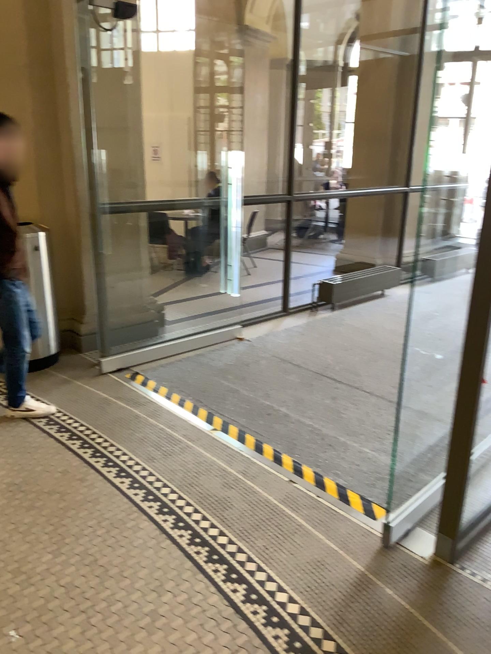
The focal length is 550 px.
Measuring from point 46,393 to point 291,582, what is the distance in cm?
218

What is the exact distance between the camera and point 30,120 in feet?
13.2

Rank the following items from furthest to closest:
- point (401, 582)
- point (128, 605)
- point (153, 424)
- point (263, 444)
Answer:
point (153, 424) → point (263, 444) → point (401, 582) → point (128, 605)

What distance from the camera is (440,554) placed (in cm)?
214

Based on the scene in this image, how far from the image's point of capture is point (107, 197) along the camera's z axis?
4.18 metres

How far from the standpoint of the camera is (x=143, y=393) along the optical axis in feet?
11.8

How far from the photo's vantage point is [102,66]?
394 centimetres

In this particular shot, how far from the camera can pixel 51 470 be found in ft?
8.91

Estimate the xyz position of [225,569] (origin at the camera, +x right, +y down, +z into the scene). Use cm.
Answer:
(-8, 94, 209)

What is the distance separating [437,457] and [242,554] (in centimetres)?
125

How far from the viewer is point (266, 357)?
14.1ft

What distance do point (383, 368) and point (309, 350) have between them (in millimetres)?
637

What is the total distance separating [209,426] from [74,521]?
1.01 m

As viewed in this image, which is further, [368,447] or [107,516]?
[368,447]

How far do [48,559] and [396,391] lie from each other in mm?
2439

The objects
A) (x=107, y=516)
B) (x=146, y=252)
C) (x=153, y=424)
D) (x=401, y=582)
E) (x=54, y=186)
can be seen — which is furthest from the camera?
(x=146, y=252)

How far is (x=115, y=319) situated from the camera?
15.1 ft

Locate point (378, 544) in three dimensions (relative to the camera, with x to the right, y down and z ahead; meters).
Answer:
(0.54, 0.90, 2.23)

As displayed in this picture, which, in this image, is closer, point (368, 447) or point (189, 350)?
point (368, 447)

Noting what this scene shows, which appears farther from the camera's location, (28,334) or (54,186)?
(54,186)

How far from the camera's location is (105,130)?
4.08 meters

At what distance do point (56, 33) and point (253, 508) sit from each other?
341 centimetres

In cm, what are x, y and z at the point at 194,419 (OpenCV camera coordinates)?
(-31, 56, 326)
